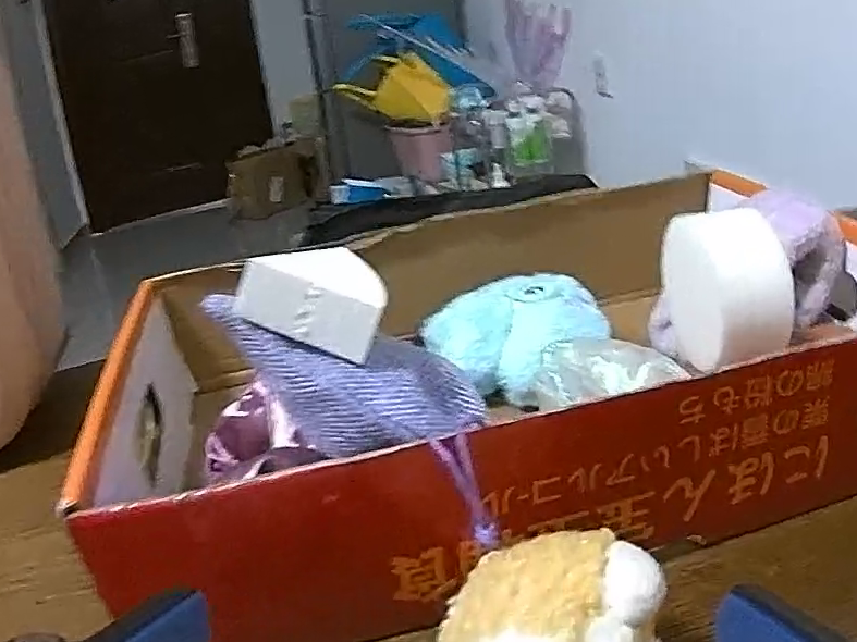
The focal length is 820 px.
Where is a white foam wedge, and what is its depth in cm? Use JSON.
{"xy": [313, 303], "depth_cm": 24.2}
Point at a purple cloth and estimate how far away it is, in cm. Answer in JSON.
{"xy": [351, 390], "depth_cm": 24.6}
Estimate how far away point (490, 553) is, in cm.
21.4
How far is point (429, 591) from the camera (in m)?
0.245
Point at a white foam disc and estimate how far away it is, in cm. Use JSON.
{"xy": [726, 292], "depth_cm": 27.5}
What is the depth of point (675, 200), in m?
0.455
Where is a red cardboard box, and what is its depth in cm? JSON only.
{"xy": [688, 471], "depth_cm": 24.9}
